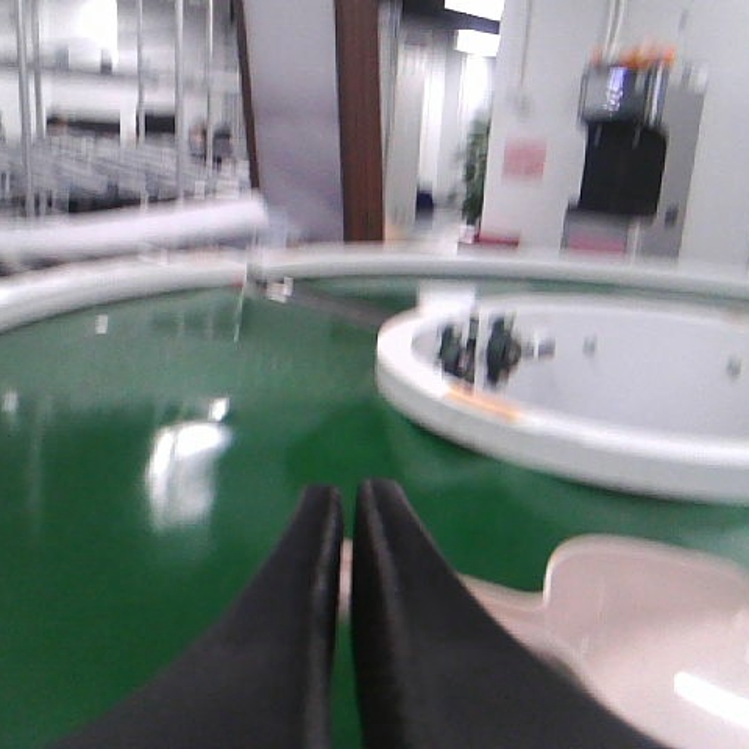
(1) Where is the dustpan at 667,640 relative to my fingertips, in my own frame? In inches, please.
Solution: Approximately 7.1in to the right, 9.6in down and 9.2in forward.
